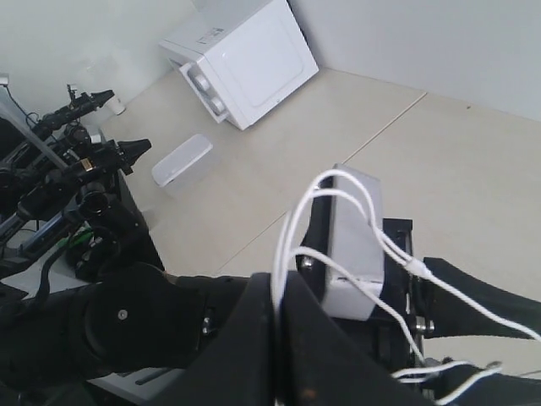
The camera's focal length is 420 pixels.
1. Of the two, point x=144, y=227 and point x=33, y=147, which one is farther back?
point x=33, y=147
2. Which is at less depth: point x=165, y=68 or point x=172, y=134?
point x=172, y=134
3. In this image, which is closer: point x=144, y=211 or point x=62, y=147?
point x=144, y=211
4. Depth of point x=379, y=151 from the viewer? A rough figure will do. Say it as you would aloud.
eighty-seven centimetres
